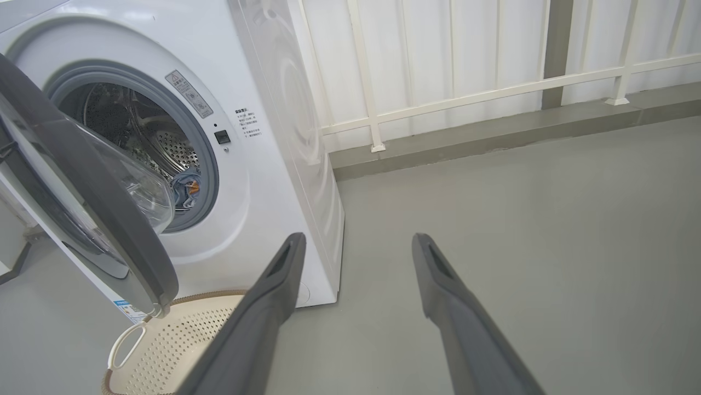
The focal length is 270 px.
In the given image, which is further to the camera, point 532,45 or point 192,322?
point 532,45

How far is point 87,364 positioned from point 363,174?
1.120 m

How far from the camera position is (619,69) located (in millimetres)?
1092

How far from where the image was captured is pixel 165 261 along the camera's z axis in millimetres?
302

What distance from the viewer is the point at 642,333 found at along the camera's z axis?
1.393ft

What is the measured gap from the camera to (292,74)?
582 millimetres

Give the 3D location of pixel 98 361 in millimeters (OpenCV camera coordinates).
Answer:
(-653, 434, 666)

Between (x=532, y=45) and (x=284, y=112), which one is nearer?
(x=284, y=112)

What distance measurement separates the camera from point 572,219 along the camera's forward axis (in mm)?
708

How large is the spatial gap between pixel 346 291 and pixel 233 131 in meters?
0.465

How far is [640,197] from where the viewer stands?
705mm

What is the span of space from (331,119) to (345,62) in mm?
247

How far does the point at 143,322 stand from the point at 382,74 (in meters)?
1.168

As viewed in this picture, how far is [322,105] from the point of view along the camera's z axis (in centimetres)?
121.0

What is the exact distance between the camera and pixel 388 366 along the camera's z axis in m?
0.496

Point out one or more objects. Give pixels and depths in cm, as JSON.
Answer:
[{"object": "raised grey kerb", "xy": [492, 134], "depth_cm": 119.3}]

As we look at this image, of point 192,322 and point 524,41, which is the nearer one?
point 192,322

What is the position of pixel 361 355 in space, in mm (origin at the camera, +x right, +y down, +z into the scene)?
(26, 318, 528)
